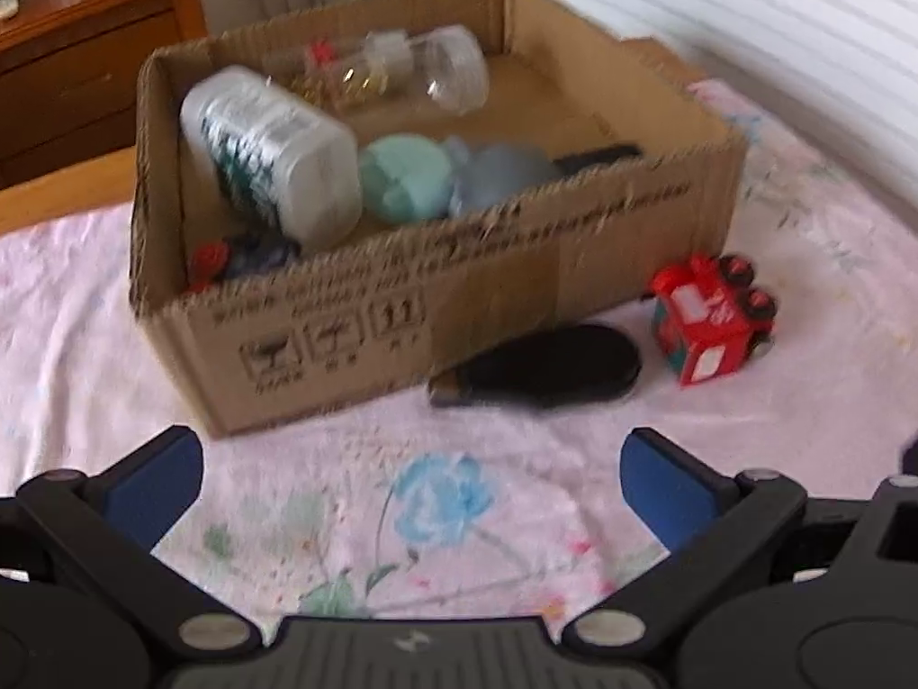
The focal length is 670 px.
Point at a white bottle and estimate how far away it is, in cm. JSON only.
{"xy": [282, 159], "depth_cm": 27.0}
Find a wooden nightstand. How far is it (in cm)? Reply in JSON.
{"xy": [47, 83], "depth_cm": 96.0}
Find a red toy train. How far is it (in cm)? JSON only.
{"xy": [712, 314], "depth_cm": 25.3}
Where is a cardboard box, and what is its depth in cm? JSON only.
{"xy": [386, 310], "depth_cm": 24.2}
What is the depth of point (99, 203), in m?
0.394
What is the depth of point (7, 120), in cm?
95.6
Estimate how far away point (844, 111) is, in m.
0.453
